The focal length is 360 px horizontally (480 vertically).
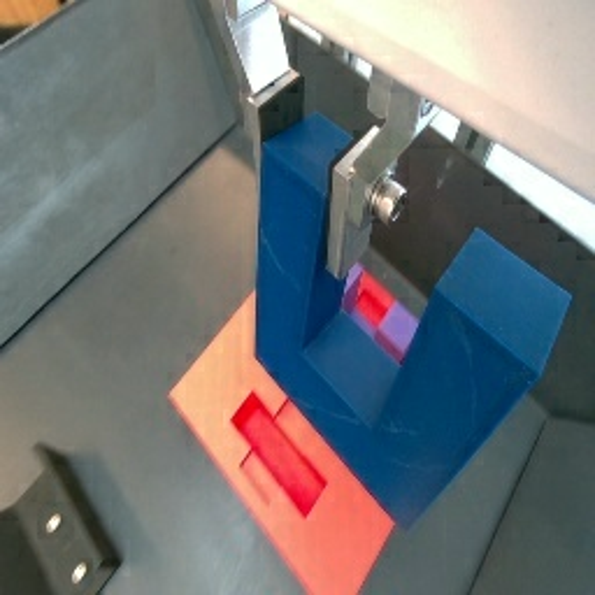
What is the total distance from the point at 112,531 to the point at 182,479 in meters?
0.080

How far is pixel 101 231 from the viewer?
0.504 m

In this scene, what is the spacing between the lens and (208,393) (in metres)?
0.382

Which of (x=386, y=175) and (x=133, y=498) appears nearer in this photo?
(x=386, y=175)

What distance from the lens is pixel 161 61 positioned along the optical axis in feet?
1.738

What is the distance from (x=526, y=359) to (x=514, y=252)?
33.1cm

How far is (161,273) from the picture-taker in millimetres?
497

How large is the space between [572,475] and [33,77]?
703mm

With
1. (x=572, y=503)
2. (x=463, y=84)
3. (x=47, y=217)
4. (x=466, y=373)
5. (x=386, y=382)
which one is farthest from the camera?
(x=47, y=217)

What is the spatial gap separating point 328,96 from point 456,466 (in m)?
0.405

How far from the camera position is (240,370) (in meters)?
0.390

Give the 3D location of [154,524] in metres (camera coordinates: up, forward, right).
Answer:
(-0.183, 0.386, -0.146)

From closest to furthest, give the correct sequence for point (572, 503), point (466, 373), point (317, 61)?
point (466, 373) < point (572, 503) < point (317, 61)

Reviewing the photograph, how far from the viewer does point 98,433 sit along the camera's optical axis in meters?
0.421

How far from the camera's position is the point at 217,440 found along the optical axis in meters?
0.364

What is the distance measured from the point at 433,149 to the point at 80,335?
18.17 inches

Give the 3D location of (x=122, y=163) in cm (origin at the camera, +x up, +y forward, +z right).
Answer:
(14.2, 51.2, -24.0)

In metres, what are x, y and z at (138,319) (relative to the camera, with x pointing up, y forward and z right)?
(-0.022, 0.473, -0.200)

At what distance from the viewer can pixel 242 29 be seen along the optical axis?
0.380ft

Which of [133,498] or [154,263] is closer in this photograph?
[133,498]

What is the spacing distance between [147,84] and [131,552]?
458 millimetres

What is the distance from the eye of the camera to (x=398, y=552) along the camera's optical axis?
373mm

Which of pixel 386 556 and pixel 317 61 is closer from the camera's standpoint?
pixel 386 556
